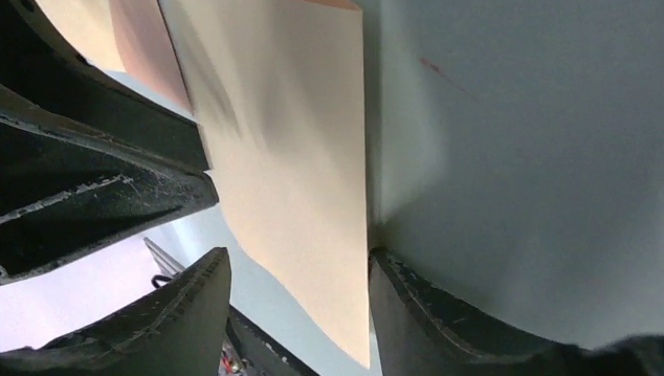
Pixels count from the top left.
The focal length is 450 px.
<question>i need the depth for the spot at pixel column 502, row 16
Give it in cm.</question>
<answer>7.8</answer>
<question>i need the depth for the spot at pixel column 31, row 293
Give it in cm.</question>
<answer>69.2</answer>
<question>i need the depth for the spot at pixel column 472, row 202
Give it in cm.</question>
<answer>10.4</answer>
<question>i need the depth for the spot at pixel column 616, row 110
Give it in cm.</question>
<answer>7.1</answer>
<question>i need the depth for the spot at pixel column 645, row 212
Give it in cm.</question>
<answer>7.5</answer>
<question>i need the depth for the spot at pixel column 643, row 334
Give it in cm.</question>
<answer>8.5</answer>
